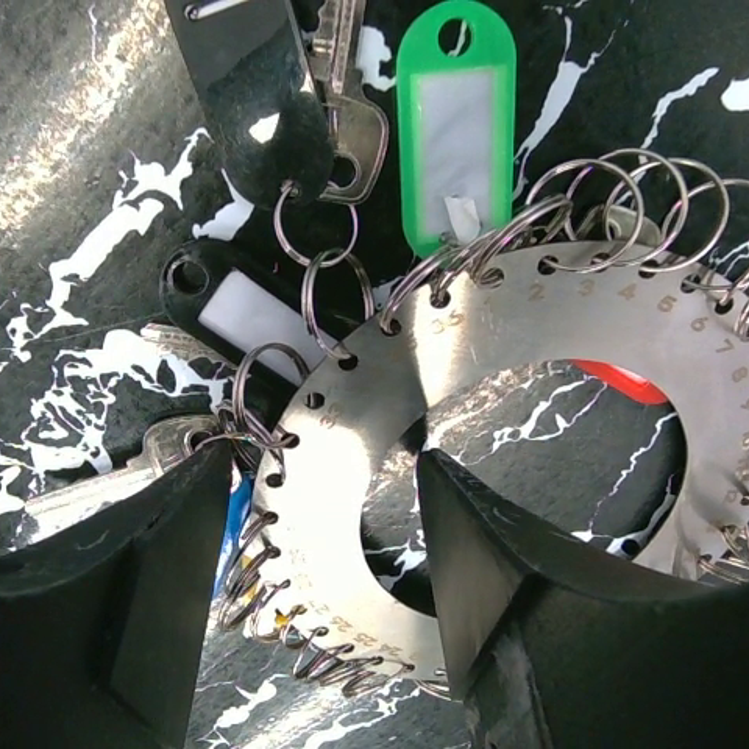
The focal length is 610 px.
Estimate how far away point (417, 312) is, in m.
0.13
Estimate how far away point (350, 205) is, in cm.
12.5
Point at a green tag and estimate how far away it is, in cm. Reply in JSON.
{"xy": [456, 92], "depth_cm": 11.3}
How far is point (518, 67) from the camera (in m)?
0.12
